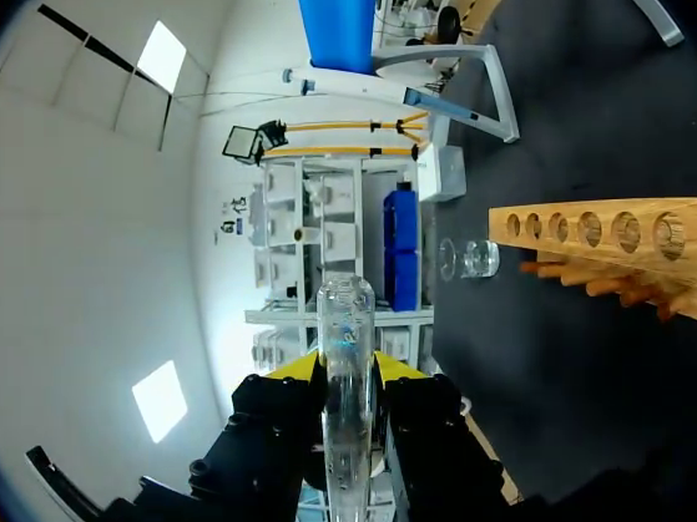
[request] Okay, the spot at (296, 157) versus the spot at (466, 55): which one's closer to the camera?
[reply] The spot at (466, 55)
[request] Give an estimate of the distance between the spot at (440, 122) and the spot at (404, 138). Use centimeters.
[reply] 191.3 centimeters
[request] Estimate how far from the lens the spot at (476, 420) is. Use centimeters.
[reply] 38.2 centimeters
